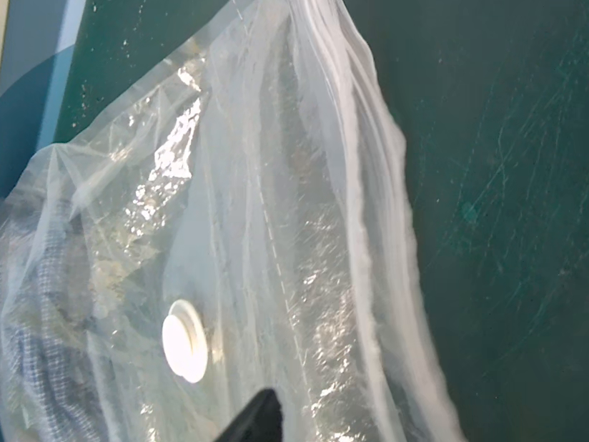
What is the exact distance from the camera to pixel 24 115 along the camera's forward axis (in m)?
0.573

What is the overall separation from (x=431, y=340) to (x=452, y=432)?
1.48 inches

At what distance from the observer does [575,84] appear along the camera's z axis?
14.2 cm

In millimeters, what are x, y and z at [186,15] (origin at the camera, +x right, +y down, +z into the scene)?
(-67, -128, 337)

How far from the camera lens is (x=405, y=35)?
196 mm

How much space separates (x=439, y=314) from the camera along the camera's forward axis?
206 mm

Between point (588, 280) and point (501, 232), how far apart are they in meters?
0.036

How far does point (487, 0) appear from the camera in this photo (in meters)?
0.162

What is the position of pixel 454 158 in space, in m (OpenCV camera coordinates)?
(0.065, -0.024, 0.187)

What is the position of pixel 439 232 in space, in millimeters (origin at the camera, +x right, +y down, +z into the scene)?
(62, 5, 199)

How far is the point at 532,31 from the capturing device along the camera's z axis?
0.150 meters

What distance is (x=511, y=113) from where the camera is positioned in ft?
0.533

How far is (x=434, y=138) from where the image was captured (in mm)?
193

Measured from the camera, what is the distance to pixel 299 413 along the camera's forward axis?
29.8cm
